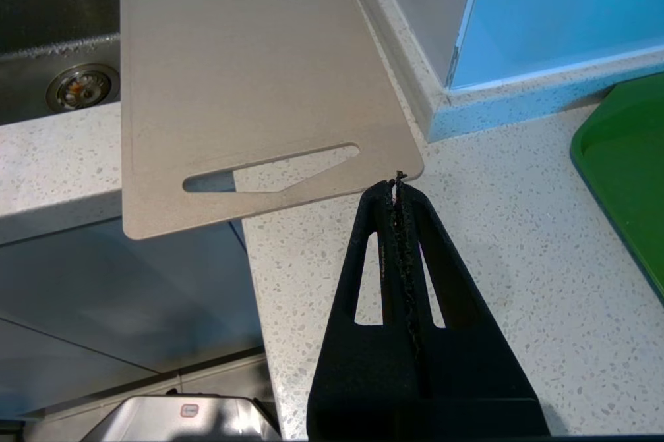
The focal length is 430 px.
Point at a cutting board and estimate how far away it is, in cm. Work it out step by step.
Location: (258, 85)
Edge pixels: (122, 105), (398, 103)
Apparent span = √((398 − 122)² + (105 − 103)²) = 276 px
Actual span ≈ 27.5 cm
Depth = focal length × actual span / apparent span = 430 × 27.5 / 276 = 42.8 cm
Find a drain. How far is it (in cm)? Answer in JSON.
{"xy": [85, 85], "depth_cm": 75.6}
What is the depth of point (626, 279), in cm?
33.4
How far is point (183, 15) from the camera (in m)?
0.476
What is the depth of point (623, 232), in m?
0.345
